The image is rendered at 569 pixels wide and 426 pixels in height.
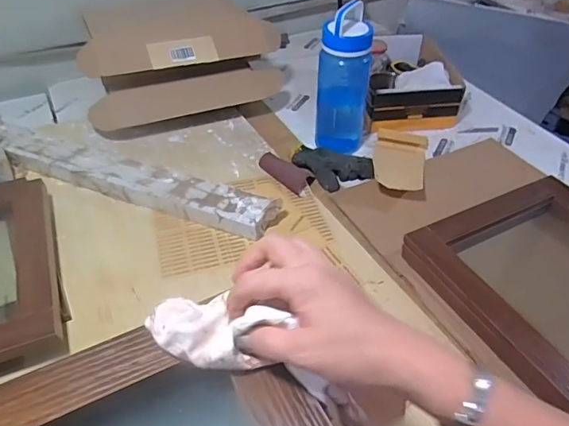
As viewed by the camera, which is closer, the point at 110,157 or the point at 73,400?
the point at 73,400

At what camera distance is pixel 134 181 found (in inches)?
33.10

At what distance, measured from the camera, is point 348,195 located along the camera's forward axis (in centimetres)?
91.9

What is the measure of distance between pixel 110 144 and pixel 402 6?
100.2 centimetres

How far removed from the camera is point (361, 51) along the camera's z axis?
0.872 m

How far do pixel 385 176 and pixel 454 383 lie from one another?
65.0 cm

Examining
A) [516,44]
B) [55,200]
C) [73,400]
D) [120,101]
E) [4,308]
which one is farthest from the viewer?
[516,44]

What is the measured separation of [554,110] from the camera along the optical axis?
1666mm

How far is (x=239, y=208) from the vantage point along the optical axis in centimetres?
79.8

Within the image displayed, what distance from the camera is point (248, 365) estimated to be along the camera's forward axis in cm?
31.8

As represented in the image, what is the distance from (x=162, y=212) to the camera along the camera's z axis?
0.835 meters

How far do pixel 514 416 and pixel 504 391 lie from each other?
0.014m

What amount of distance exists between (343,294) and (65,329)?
52.3 cm

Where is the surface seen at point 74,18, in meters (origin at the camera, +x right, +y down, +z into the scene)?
(-0.543, -0.501, 1.210)

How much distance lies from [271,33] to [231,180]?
39.1 centimetres

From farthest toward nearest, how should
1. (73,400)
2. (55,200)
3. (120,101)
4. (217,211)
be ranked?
(120,101) > (55,200) > (217,211) > (73,400)

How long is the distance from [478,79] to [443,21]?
0.822ft

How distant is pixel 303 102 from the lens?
1.172m

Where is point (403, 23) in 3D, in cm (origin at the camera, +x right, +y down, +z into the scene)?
(38.2, -60.7, 148.5)

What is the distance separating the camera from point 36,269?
0.666m

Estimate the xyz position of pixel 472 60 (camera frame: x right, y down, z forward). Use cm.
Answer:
(63.3, -51.1, 154.8)

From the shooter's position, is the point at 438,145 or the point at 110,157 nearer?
the point at 110,157

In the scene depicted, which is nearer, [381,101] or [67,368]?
[67,368]
